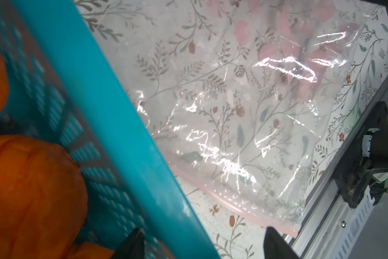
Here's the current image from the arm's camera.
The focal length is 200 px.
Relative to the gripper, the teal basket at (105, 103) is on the left.
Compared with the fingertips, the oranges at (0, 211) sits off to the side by 0.09m to the left.
